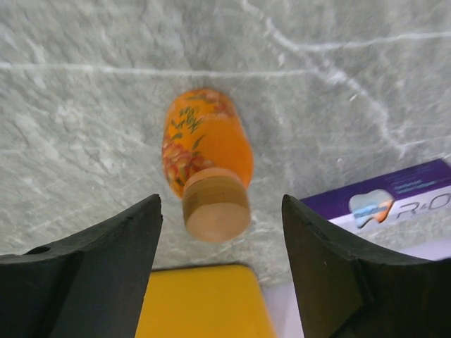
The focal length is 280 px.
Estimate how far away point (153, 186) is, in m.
0.291
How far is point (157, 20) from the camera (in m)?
0.192
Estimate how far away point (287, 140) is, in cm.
27.9
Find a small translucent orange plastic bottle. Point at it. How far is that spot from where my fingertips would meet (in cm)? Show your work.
Where the fingertips would meet: at (220, 201), depth ≈ 14.9 cm
Small translucent orange plastic bottle: at (206, 149), depth ≈ 17.0 cm
Ahead = object depth - fingertip depth = 17.0 - 14.9 = 2.1 cm
Right of the fingertips ≈ -1.0 cm
Down from the fingertips ≈ -2.9 cm
Distance = √(ahead² + right² + down²) = √(2.1² + (-1.0)² + (-2.9)²) = 3.7 cm
